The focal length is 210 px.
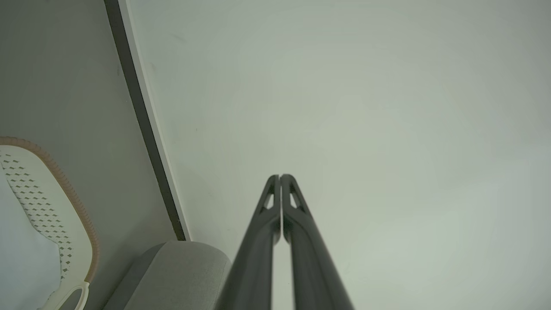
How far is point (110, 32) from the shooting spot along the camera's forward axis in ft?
1.890

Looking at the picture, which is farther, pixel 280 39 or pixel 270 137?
pixel 270 137

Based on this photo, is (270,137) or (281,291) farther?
(281,291)

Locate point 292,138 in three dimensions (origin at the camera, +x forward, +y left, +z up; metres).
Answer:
(0.737, -0.058, 0.090)

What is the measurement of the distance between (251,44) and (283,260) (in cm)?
89.8

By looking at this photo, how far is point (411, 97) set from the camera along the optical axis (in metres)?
0.655

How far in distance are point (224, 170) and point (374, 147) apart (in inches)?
21.99

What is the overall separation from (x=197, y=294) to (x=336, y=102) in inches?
27.56

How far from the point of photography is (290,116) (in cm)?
69.8

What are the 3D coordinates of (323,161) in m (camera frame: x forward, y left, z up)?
(0.779, -0.172, 0.009)

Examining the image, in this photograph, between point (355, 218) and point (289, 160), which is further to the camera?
point (355, 218)

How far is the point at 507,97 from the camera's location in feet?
2.089

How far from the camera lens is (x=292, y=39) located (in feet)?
1.931

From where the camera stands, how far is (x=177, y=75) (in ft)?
2.114

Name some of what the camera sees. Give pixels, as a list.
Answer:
- basket (47,206)

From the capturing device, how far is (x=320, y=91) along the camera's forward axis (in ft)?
2.154

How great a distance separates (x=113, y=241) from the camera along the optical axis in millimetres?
622

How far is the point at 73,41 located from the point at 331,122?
2.378ft
